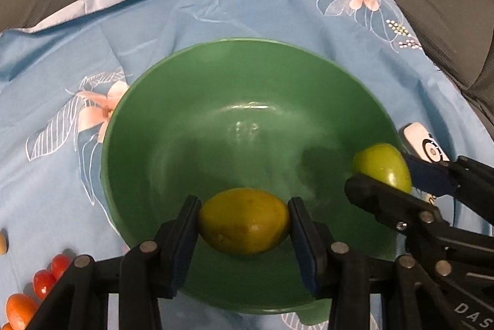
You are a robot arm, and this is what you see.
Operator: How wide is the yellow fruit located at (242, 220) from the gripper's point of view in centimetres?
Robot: 4.2
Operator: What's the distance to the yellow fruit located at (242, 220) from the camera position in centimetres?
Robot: 9.9
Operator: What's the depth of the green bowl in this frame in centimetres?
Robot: 23.0
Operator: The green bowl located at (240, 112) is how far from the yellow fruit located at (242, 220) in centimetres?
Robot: 14.6
